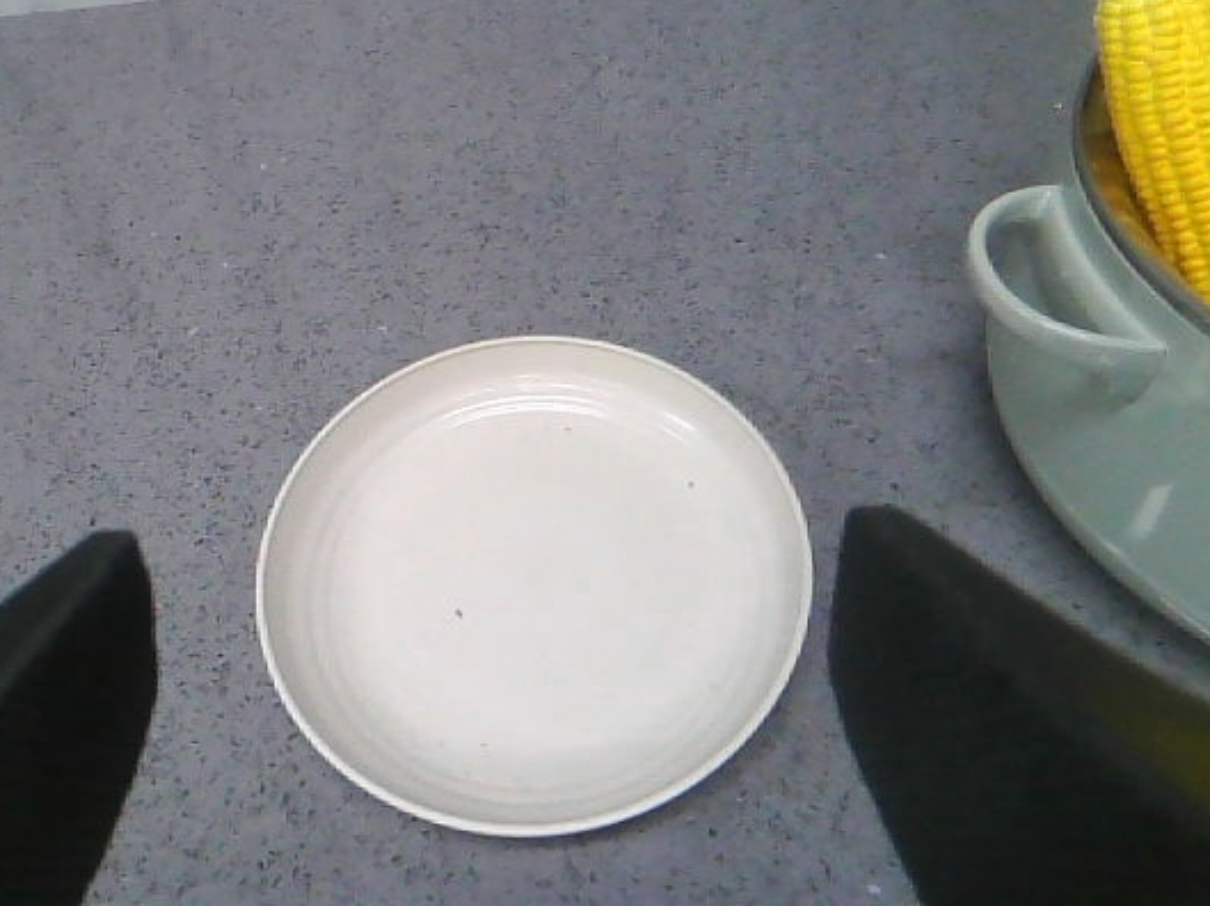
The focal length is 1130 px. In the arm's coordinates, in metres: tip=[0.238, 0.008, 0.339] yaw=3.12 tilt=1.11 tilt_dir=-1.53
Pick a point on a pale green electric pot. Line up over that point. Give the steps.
Pale green electric pot: pixel (1119, 378)
Spot straight below the gripper: below the picture
Error right in the picture ≈ 0.168 m
Error up in the picture ≈ 0.147 m
Picture right, in the arm's axes = (cos(yaw), sin(yaw)) = (cos(3.12), sin(3.12)) = (-1.000, 0.022)
Picture up, in the arm's axes = (-sin(yaw), cos(yaw)) = (-0.022, -1.000)
Move = error right · picture right + error up · picture up = 0.168 · (-1.000, 0.022) + 0.147 · (-0.022, -1.000) = (-0.171, -0.143) m
Target = tip + move = (0.238, 0.008) + (-0.171, -0.143) = (0.067, -0.135) m
Length of the move = √((-0.171)² + (-0.143)²) = 0.223 m
Lined up before moving (within 0.02 m)? 0.223 ≥ 0.02, so no
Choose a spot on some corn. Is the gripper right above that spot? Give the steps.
Corn: pixel (1169, 12)
Spot straight below the gripper: below the picture
Error right in the picture ≈ 0.190 m
Error up in the picture ≈ 0.228 m
Picture right, in the arm's axes = (cos(yaw), sin(yaw)) = (cos(3.12), sin(3.12)) = (-1.000, 0.022)
Picture up, in the arm's axes = (-sin(yaw), cos(yaw)) = (-0.022, -1.000)
Move = error right · picture right + error up · picture up = 0.190 · (-1.000, 0.022) + 0.228 · (-0.022, -1.000) = (-0.195, -0.224) m
Target = tip + move = (0.238, 0.008) + (-0.195, -0.224) = (0.043, -0.216) m
Length of the move = √((-0.195)² + (-0.224)²) = 0.297 m
Lined up (within 0.02 m)? 0.297 ≥ 0.02, so no
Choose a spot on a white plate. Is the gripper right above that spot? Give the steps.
White plate: pixel (534, 561)
Spot straight below the gripper: below the picture
Error right in the picture ≈ -0.009 m
Error up in the picture ≈ 0.149 m
Picture right, in the arm's axes = (cos(yaw), sin(yaw)) = (cos(3.12), sin(3.12)) = (-1.000, 0.022)
Picture up, in the arm's axes = (-sin(yaw), cos(yaw)) = (-0.022, -1.000)
Move = error right · picture right + error up · picture up = -0.009 · (-1.000, 0.022) + 0.149 · (-0.022, -1.000) = (0.006, -0.149) m
Target = tip + move = (0.238, 0.008) + (0.006, -0.149) = (0.244, -0.141) m
Length of the move = √(0.006² + (-0.149)²) = 0.149 m
Lined up (within 0.02 m)? 0.149 ≥ 0.02, so no
